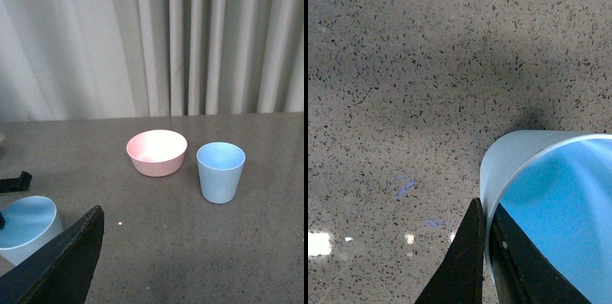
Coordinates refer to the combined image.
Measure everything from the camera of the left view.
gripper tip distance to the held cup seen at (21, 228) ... 334 mm.
